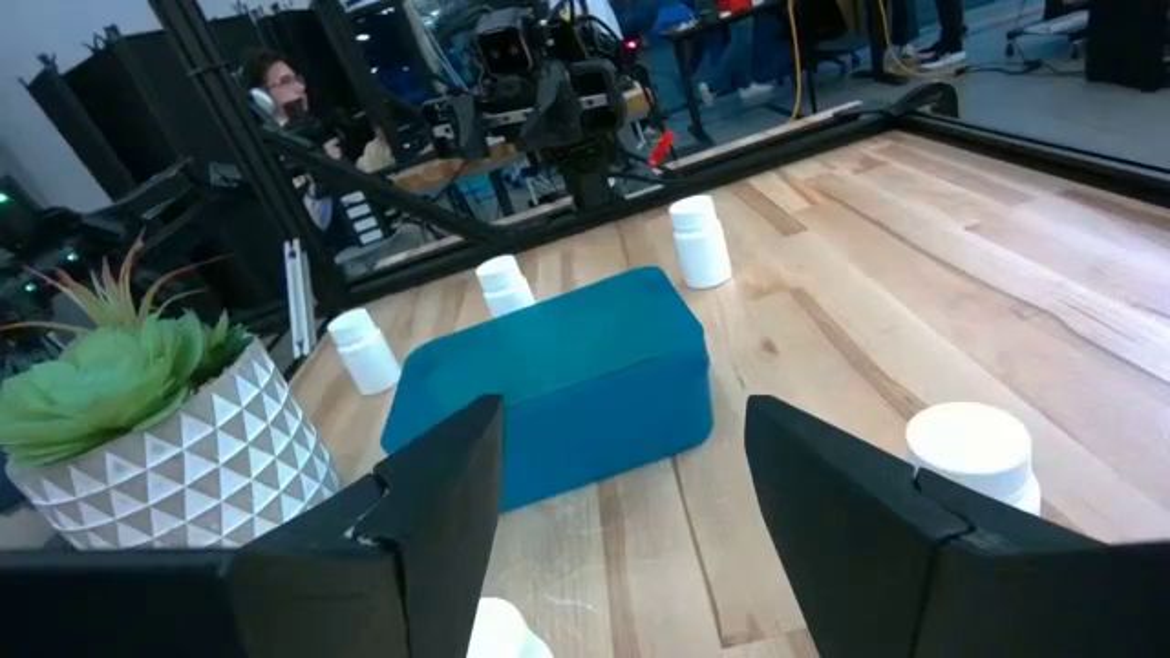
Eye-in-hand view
Relative position in the image: is the bottle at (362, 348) right or left of the green plant?
A. left B. right
-> B. right
Is the bottle slimmer than 0.03m?
A. No B. Yes
-> A. No
If the gripper picked up the green plant, would it bring it closer to the camera or farther from the camera to place it at the bottle?
A. closer B. farther
-> B. farther
